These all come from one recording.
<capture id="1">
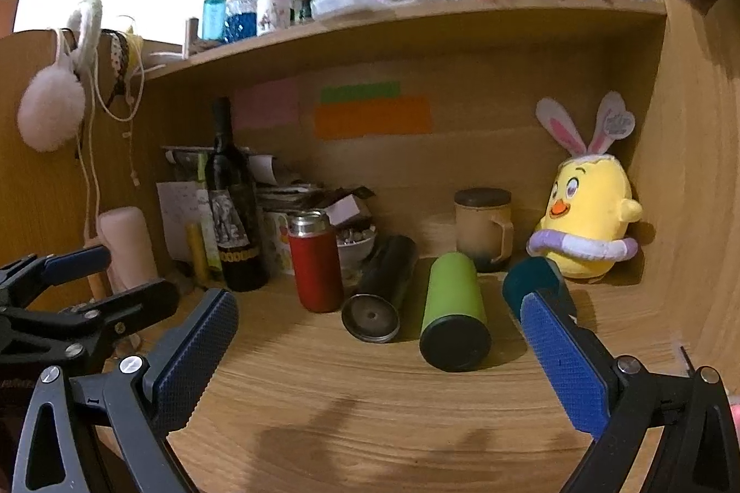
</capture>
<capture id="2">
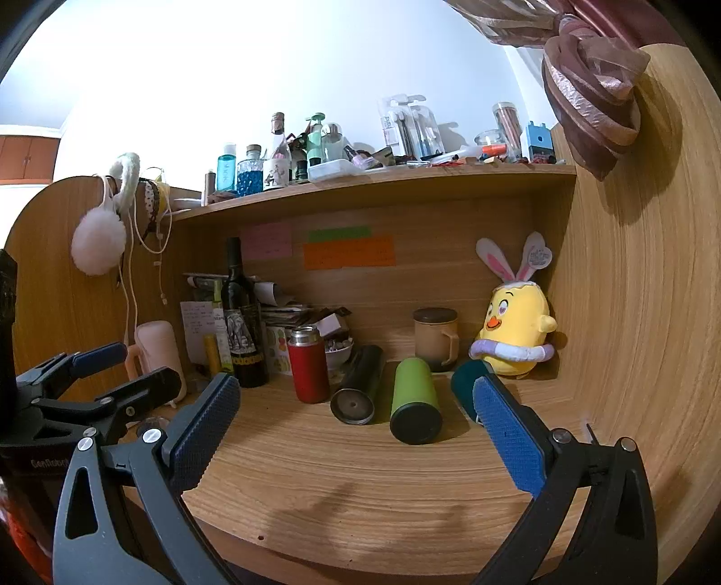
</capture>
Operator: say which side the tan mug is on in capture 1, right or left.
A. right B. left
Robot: A
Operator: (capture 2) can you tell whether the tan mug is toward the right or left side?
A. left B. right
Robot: A
